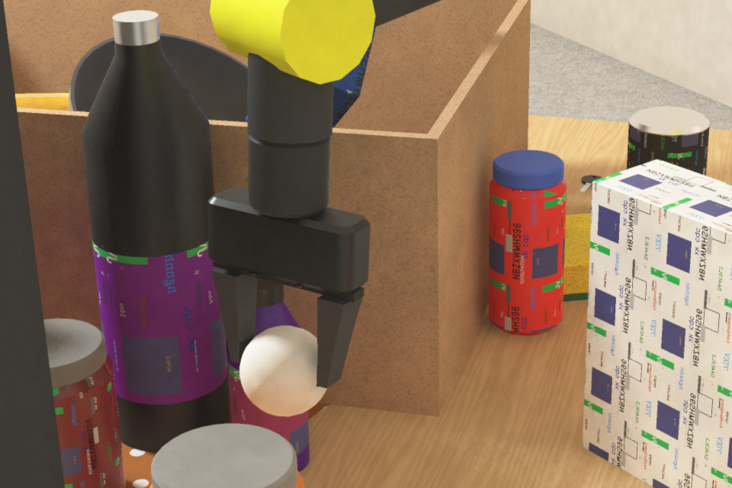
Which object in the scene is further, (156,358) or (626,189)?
(156,358)

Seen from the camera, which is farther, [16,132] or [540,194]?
[540,194]

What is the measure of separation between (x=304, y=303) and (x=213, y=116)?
0.812 ft

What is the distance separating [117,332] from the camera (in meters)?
1.04

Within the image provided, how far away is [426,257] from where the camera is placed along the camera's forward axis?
1.05m

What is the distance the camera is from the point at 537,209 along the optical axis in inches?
46.04

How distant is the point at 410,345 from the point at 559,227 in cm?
18.1

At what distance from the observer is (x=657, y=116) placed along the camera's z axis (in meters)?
1.38

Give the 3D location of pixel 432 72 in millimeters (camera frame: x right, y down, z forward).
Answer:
(64, -165, 1414)

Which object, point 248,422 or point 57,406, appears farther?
point 248,422

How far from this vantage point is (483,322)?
1.25 metres

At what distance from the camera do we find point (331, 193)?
1.05 meters

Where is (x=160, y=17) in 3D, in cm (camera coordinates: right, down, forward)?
(-20.4, -22.4, 146.6)

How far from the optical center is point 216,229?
899 millimetres

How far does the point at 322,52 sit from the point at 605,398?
0.35m

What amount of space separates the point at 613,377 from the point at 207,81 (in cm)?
45.8

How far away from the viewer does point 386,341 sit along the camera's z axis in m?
1.09
